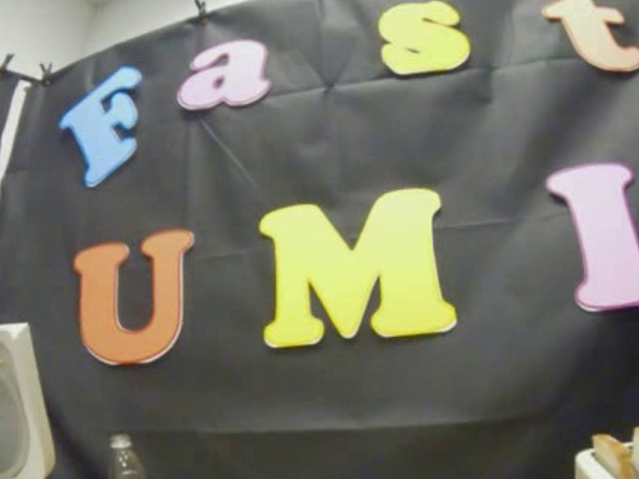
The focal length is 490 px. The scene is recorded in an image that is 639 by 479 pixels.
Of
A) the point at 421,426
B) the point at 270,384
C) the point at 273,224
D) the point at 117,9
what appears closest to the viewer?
the point at 421,426

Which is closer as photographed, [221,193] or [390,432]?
[390,432]

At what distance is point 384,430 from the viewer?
2.468 feet

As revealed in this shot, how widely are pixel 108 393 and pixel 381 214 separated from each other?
70.3 cm

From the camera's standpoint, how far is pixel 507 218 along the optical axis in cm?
80.5

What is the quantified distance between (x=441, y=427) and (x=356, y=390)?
0.167 metres

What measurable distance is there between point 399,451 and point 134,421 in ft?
1.806

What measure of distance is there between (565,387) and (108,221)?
1.019 m

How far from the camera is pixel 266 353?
2.825ft

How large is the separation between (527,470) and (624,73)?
3.052 feet

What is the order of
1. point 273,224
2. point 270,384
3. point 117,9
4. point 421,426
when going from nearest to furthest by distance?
1. point 421,426
2. point 270,384
3. point 273,224
4. point 117,9

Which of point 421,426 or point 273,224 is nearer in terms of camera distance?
point 421,426

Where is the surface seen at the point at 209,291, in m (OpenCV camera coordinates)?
(-0.218, 0.111, 0.926)

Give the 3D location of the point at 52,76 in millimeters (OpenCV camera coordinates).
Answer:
(-846, -651, 1292)

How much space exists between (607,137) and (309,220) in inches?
24.28

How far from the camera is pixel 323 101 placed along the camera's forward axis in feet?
3.307

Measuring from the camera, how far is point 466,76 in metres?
0.933

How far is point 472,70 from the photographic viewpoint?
3.061 ft

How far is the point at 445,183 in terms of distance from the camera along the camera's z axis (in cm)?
87.3

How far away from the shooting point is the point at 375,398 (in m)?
0.777

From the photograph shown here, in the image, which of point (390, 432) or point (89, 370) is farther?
point (89, 370)

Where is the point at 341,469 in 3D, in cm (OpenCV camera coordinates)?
(3.7, 45.7, 75.0)

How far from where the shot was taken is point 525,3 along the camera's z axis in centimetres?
95.2
